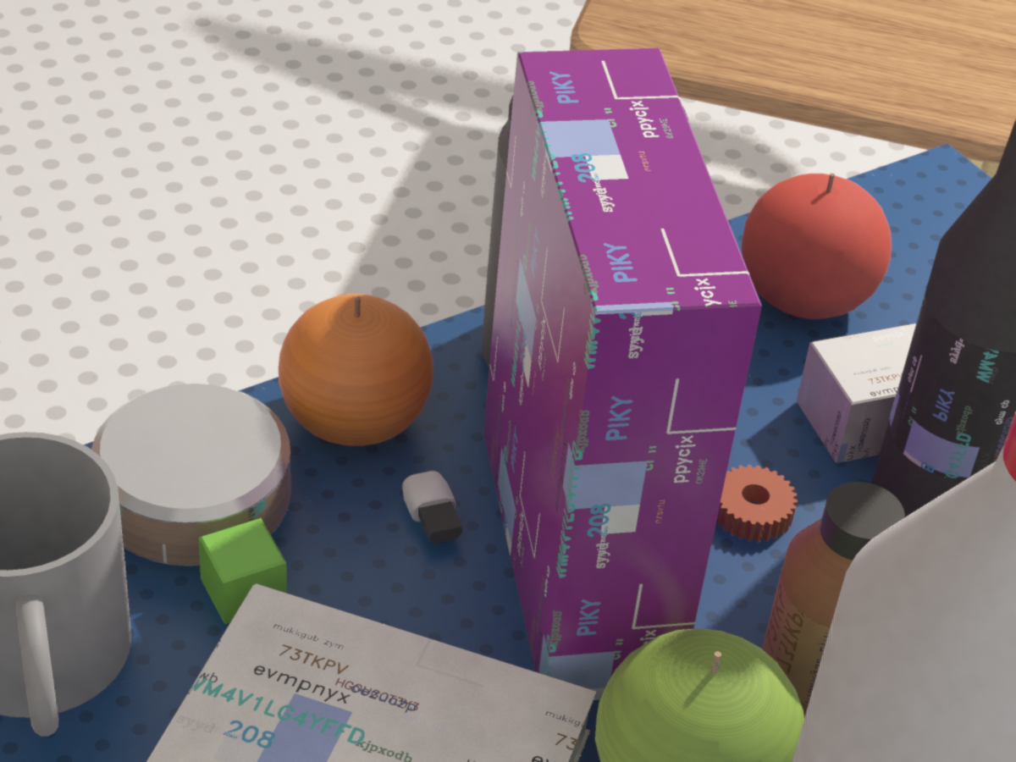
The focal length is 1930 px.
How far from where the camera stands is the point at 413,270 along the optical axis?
2.246m

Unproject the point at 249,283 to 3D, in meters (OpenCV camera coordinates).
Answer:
(-0.296, -0.112, 2.207)

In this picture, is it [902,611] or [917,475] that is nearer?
[902,611]

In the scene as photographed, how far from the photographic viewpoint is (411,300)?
220.6 centimetres

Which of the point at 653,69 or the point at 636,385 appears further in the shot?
the point at 653,69

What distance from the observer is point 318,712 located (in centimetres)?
74.0

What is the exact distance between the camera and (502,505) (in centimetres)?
85.4

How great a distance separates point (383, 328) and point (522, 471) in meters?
0.101

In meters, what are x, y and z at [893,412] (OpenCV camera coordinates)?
(0.171, 0.014, 0.855)

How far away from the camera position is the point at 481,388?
3.021 ft

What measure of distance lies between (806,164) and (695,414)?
1829 mm

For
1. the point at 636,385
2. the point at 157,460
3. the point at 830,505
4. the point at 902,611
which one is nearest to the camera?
the point at 902,611

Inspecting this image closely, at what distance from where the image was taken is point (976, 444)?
2.707ft

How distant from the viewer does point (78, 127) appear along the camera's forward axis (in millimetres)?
2406

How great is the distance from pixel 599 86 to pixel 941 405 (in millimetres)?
209

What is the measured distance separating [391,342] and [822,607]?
230mm

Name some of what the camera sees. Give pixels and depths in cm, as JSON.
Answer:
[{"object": "plug", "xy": [433, 505], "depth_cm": 84.6}, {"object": "cube", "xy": [240, 565], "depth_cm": 79.0}]

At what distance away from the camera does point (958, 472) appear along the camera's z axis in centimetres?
83.7
